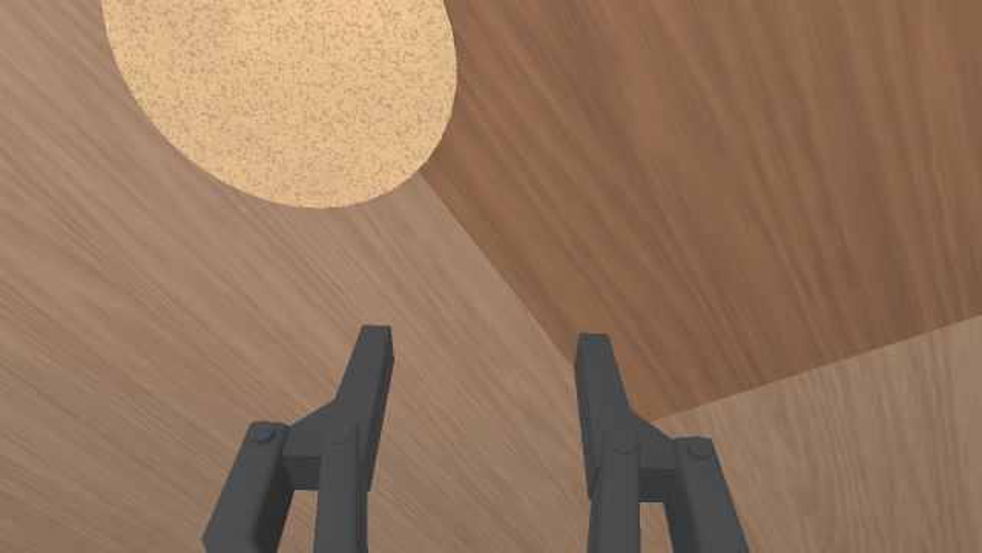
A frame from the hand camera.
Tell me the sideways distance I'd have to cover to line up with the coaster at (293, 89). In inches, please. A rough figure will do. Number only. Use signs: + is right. -2
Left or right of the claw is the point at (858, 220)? right
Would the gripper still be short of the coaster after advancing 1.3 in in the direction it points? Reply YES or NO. YES
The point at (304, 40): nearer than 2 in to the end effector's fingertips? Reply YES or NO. NO
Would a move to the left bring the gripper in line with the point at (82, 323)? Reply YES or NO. YES
